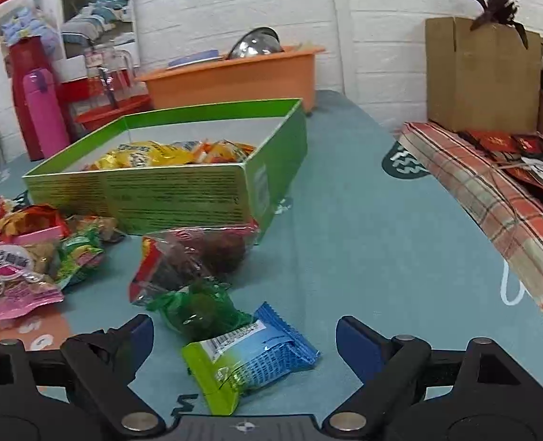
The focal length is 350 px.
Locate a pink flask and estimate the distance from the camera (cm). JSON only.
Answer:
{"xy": [40, 112], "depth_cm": 55.7}

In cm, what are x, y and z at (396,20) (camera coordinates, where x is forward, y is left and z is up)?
(67.6, -29.0, 45.4)

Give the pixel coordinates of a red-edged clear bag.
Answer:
(187, 256)

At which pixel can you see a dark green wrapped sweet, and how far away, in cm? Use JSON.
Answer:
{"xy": [199, 309], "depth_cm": 17.6}

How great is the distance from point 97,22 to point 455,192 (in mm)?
803

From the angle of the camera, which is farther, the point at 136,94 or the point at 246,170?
the point at 136,94

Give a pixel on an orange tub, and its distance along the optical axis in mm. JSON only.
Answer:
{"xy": [235, 76], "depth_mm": 503}

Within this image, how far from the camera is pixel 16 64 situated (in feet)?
1.881

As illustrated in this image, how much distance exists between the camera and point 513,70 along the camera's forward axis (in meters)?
0.573

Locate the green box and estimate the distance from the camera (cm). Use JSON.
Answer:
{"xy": [159, 197], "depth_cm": 27.7}

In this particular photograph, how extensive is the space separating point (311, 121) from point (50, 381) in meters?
0.538

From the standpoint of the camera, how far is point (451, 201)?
0.293 metres

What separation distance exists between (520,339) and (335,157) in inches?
11.68

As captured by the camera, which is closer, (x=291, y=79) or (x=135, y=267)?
(x=135, y=267)

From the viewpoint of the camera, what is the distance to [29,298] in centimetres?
21.8

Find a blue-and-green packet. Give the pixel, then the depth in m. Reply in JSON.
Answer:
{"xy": [252, 359], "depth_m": 0.157}

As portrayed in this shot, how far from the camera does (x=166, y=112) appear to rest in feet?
1.519

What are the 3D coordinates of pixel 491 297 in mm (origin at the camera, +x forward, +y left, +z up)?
(191, -142, -47)

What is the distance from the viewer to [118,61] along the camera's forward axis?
64.0cm

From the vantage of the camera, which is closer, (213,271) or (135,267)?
(213,271)

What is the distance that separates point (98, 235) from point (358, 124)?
1.306ft

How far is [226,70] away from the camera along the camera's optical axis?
49.5 cm

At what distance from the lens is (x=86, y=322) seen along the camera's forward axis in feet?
0.715
